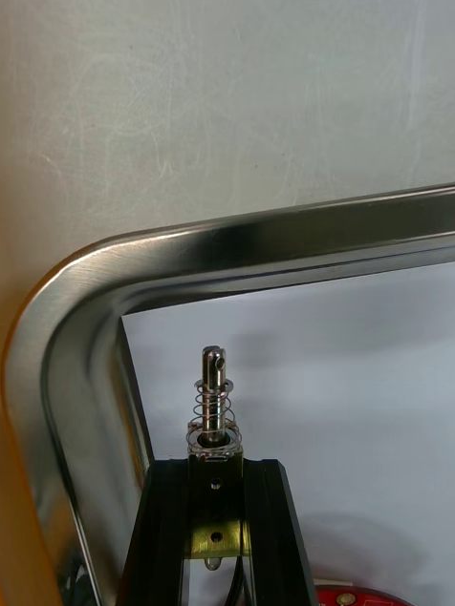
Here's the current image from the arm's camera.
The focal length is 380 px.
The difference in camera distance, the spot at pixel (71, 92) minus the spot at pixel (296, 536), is 0.024 metres.
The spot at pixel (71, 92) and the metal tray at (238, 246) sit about 0.068 metres from each other.
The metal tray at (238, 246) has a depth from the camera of 0.084 metres.
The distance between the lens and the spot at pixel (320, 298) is 0.117 metres.
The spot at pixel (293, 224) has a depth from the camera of 0.084 metres.
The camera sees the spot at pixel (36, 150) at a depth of 0.105 metres.
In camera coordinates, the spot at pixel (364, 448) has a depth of 0.130 metres.
